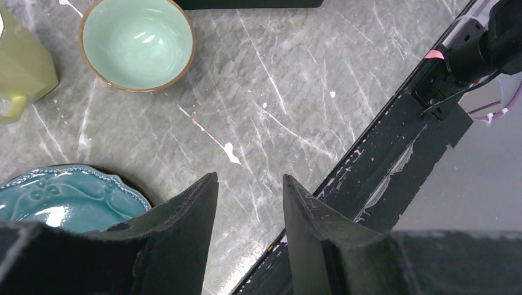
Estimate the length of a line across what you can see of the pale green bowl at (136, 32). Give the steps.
Physical size ≈ 11.9 cm
Edge pixels: (80, 45), (194, 45)
Size in the image = 194 - 80 = 114 px
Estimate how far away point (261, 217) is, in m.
0.353
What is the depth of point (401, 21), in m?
0.443
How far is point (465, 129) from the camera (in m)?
0.432
